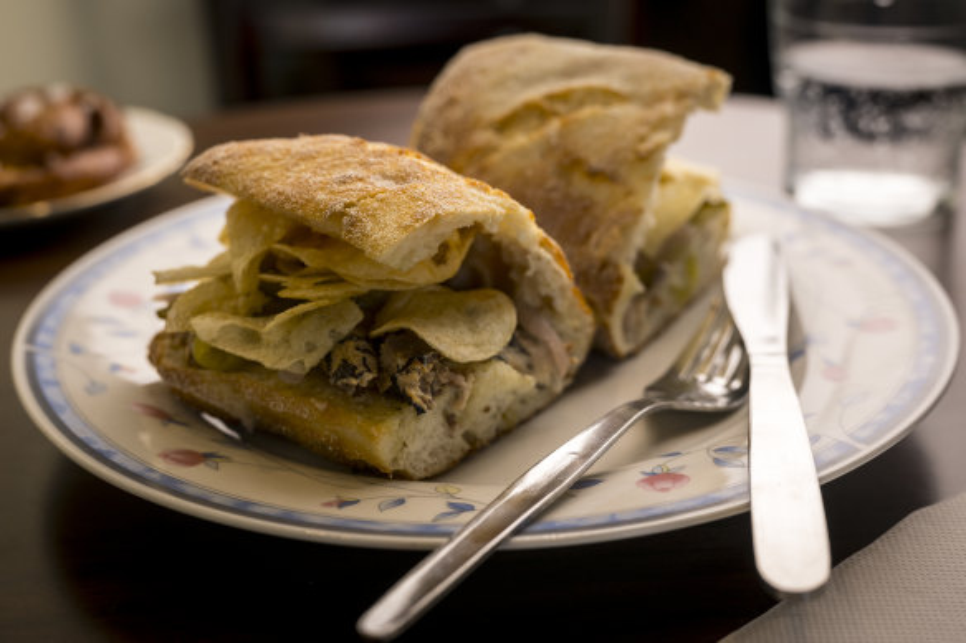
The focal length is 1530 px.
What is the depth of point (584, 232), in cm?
51.2
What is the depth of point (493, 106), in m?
0.55
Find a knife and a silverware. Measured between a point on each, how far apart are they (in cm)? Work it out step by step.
Knife: pixel (774, 427), depth ~ 41.3 cm
Silverware: pixel (563, 468), depth ~ 39.7 cm
Gap in the image plane ~ 5.9 cm
Depth gap = 41.3 - 39.7 = 1.6 cm
Straight-line distance = sqrt(gap in the image plane**2 + depth gap**2) = sqrt(5.9**2 + 1.6**2) = 6.1 cm
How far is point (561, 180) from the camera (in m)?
0.52
